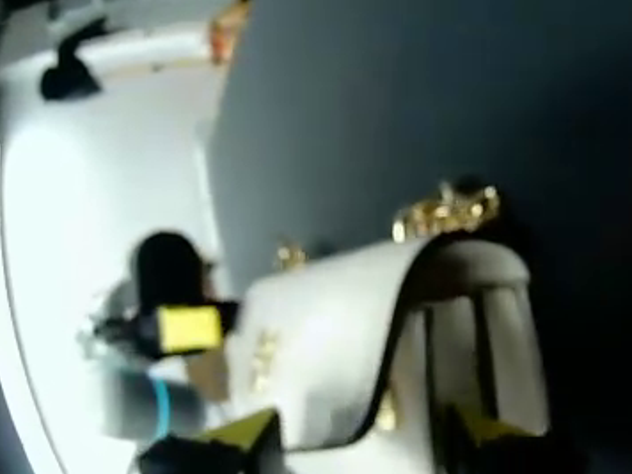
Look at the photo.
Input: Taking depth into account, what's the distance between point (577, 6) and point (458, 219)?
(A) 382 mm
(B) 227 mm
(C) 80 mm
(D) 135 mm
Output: C
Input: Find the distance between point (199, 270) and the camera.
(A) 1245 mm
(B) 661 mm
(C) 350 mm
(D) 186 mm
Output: C
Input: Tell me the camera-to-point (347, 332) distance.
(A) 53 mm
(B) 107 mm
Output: B
